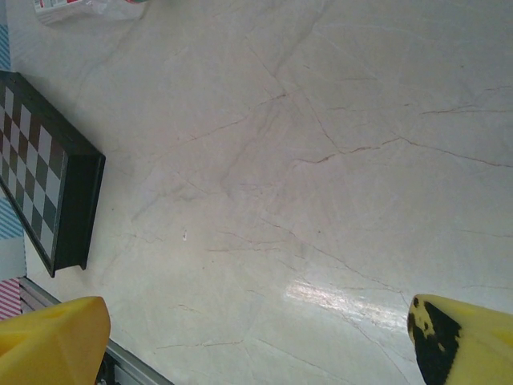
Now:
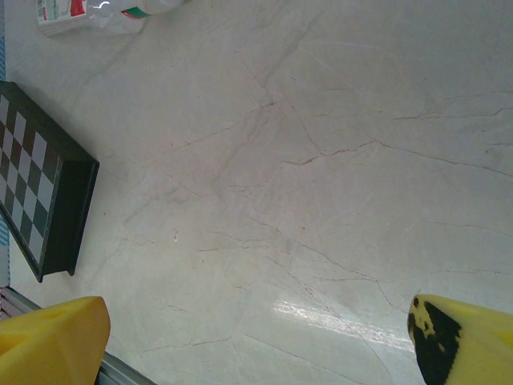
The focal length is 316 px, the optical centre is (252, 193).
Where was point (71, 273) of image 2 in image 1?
[83, 268]
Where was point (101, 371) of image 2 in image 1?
[116, 365]
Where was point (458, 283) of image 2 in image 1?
[496, 300]
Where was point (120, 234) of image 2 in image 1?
[129, 230]
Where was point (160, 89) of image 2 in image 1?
[164, 79]
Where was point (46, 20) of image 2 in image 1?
[42, 7]
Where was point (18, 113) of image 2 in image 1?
[22, 106]
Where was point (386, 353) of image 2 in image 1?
[410, 369]
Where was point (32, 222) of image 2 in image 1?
[42, 217]
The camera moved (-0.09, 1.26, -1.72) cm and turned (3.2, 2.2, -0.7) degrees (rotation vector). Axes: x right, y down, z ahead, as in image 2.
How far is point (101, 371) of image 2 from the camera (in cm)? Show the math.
In image 1: (116, 365)
Lens distortion: small
Without the rotation = (116, 365) rotated by (-3.2, -2.2, 0.7) degrees = (94, 390)
Parallax in y = 390 − 371 = 19 px
Pixels from centre = 390 − 193 = 197 px
Depth = (focal length × move down − pixels from centre × move ahead) ÷ parallax = (316 × 1.26 − 197 × (-1.72)) ÷ 19 = (398.16 − (-338.84)) ÷ 19 = 737 ÷ 19 = 38.8 cm
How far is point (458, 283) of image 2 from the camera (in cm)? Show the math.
In image 1: (496, 300)
Lens distortion: small
Without the rotation = (496, 300) rotated by (-3.2, -2.2, 0.7) degrees = (481, 320)
Parallax in y = 320 − 283 = 37 px
Pixels from centre = 320 − 193 = 127 px
Depth = (focal length × move down − pixels from centre × move ahead) ÷ parallax = (316 × 1.26 − 127 × (-1.72)) ÷ 37 = (398.16 − (-218.44)) ÷ 37 = 616.6 ÷ 37 = 16.7 cm
